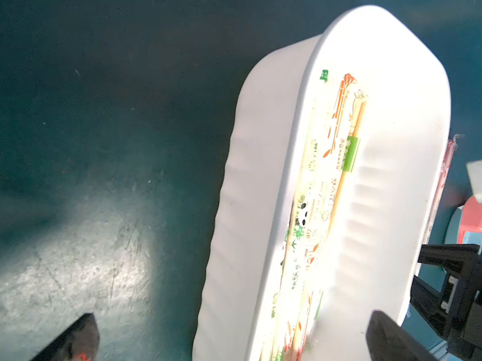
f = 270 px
**Question:** Compute the left/right, up/down and forward/back components of the move to the shallow white plastic tray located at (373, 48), in the hand frame.
**Answer:** Right: 3.3 inches, up: 2.7 inches, forward: 4.3 inches.

